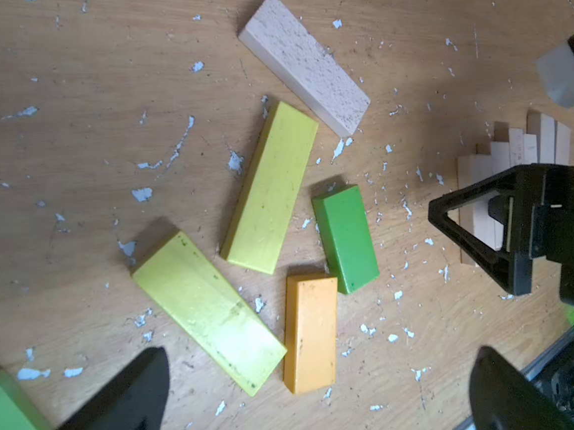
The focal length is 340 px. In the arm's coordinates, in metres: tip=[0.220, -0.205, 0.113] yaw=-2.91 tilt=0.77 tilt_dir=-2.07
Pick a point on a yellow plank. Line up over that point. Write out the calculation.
Yellow plank: pixel (178, 277)
Spot straight below the gripper: (214, 293)
Error right in the picture ≈ -0.017 m
Error up in the picture ≈ 0.009 m
Picture right, in the arm's axes = (cos(yaw), sin(yaw)) = (cos(-2.91), sin(-2.91)) = (-0.973, -0.230)
Picture up, in the arm's axes = (-sin(yaw), cos(yaw)) = (0.230, -0.973)
Move = error right · picture right + error up · picture up = -0.017 · (-0.973, -0.230) + 0.009 · (0.230, -0.973) = (0.019, -0.005) m
New position = tip + move = (0.220, -0.205) + (0.019, -0.005) = (0.239, -0.210) m
Length of the move = √(0.019² + (-0.005)²) = 0.01965 m
Already lined up (within 0.02 m)? 0.01965 < 0.02, so yes
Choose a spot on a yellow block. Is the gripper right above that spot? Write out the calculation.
Yellow block: pixel (278, 163)
Spot straight below the gripper: (214, 293)
Error right in the picture ≈ 0.036 m
Error up in the picture ≈ 0.064 m
Picture right, in the arm's axes = (cos(yaw), sin(yaw)) = (cos(-2.91), sin(-2.91)) = (-0.973, -0.230)
Picture up, in the arm's axes = (-sin(yaw), cos(yaw)) = (0.230, -0.973)
Move = error right · picture right + error up · picture up = 0.036 · (-0.973, -0.230) + 0.064 · (0.230, -0.973) = (-0.020, -0.071) m
New position = tip + move = (0.220, -0.205) + (-0.020, -0.071) = (0.200, -0.276) m
Length of the move = √((-0.020)² + (-0.071)²) = 0.074 m
Lined up (within 0.02 m)? 0.074 ≥ 0.02, so no
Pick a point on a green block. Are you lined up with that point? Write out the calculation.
Green block: pixel (338, 209)
Spot straight below the gripper: (214, 293)
Error right in the picture ≈ 0.077 m
Error up in the picture ≈ 0.038 m
Picture right, in the arm's axes = (cos(yaw), sin(yaw)) = (cos(-2.91), sin(-2.91)) = (-0.973, -0.230)
Picture up, in the arm's axes = (-sin(yaw), cos(yaw)) = (0.230, -0.973)
Move = error right · picture right + error up · picture up = 0.077 · (-0.973, -0.230) + 0.038 · (0.230, -0.973) = (-0.066, -0.055) m
New position = tip + move = (0.220, -0.205) + (-0.066, -0.055) = (0.154, -0.260) m
Length of the move = √((-0.066)² + (-0.055)²) = 0.086 m
Lined up (within 0.02 m)? 0.086 ≥ 0.02, so no
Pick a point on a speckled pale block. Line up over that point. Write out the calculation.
Speckled pale block: pixel (275, 37)
Spot straight below the gripper: (214, 293)
Error right in the picture ≈ 0.031 m
Error up in the picture ≈ 0.132 m
Picture right, in the arm's axes = (cos(yaw), sin(yaw)) = (cos(-2.91), sin(-2.91)) = (-0.973, -0.230)
Picture up, in the arm's axes = (-sin(yaw), cos(yaw)) = (0.230, -0.973)
Move = error right · picture right + error up · picture up = 0.031 · (-0.973, -0.230) + 0.132 · (0.230, -0.973) = (0.000, -0.136) m
New position = tip + move = (0.220, -0.205) + (0.000, -0.136) = (0.220, -0.341) m
Length of the move = √(0.000² + (-0.136)²) = 0.136 m
Already lined up (within 0.02 m)? 0.136 ≥ 0.02, so no
